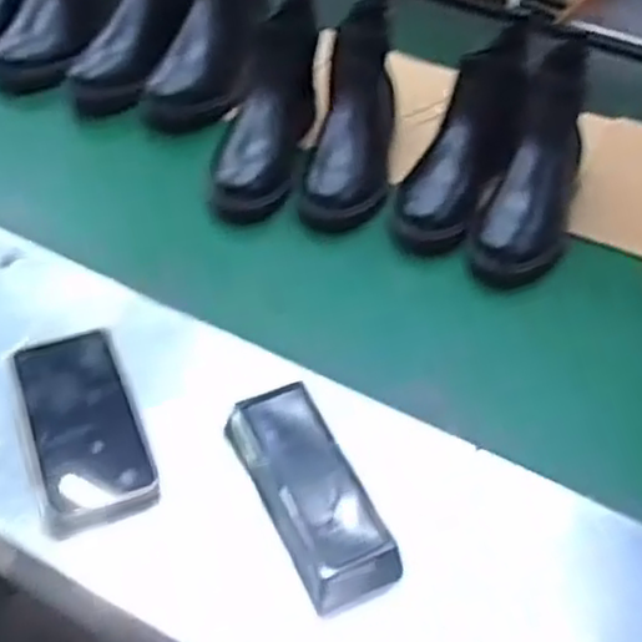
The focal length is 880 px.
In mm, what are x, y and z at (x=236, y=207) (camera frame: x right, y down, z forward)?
(-85, -114, 880)

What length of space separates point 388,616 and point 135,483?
0.200 meters

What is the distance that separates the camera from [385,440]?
66.3cm

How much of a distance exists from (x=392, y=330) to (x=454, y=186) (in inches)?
6.50

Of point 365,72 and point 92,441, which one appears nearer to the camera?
point 92,441

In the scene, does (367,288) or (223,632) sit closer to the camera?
(223,632)

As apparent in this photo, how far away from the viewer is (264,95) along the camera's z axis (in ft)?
2.989

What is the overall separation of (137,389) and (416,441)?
0.215m

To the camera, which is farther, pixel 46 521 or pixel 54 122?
pixel 54 122

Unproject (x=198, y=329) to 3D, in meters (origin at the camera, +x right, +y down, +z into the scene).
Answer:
(-0.099, 0.007, 0.719)

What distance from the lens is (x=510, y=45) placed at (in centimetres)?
86.8

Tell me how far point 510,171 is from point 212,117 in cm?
35.9

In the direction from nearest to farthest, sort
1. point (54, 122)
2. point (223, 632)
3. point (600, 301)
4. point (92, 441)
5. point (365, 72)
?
point (223, 632) → point (92, 441) → point (600, 301) → point (365, 72) → point (54, 122)

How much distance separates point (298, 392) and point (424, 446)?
0.104 metres

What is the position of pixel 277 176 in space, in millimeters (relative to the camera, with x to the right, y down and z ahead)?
(-45, -150, 905)

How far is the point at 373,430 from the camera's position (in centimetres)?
66.8

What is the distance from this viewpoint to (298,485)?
594mm

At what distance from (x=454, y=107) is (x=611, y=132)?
0.259 metres

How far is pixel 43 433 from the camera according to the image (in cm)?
64.9

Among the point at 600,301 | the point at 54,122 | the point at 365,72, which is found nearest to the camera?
the point at 600,301

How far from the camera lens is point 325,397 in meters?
0.678

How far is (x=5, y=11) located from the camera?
104.9cm

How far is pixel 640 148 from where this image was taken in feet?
3.307
